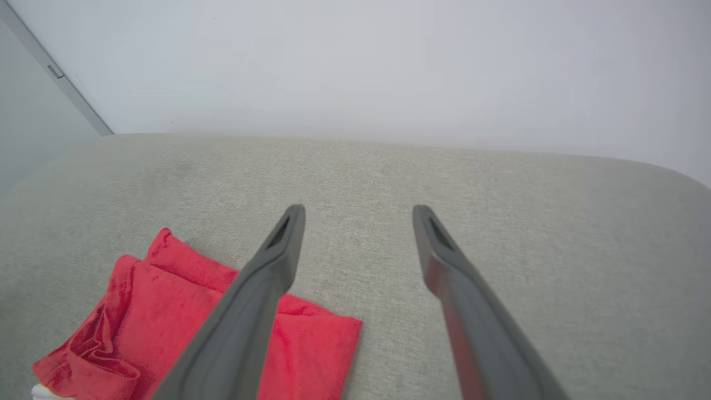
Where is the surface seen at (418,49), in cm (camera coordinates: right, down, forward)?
(10.6, -24.5, 45.1)

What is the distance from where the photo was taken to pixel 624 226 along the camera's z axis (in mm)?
264

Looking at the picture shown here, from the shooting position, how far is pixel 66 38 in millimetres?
613

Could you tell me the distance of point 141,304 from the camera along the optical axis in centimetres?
21.0

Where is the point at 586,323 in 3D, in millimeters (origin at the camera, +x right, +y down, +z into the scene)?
(180, 98, 203)

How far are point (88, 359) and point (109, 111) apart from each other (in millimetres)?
865

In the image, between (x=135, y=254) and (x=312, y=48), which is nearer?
(x=135, y=254)

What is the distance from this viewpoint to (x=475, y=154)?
0.38 meters

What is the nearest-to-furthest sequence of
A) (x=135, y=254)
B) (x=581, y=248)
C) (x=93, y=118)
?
(x=581, y=248)
(x=135, y=254)
(x=93, y=118)

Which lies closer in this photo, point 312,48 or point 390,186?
point 390,186

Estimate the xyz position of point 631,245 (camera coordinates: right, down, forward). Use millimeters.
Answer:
(263, 46, 247)

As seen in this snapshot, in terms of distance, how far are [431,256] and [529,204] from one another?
266 mm

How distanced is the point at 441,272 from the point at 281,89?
1.889 feet

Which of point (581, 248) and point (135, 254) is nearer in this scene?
point (581, 248)

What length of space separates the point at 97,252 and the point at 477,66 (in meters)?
0.59

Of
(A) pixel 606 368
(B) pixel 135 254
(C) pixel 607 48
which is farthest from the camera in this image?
(C) pixel 607 48

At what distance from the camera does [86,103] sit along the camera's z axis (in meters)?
0.76

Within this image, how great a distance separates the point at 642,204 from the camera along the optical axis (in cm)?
28.5

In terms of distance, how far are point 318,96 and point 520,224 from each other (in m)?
0.44

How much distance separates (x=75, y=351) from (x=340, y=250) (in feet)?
0.70

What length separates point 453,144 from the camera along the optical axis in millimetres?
556

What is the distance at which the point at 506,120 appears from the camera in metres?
0.49

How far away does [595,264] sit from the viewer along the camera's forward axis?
0.24 m
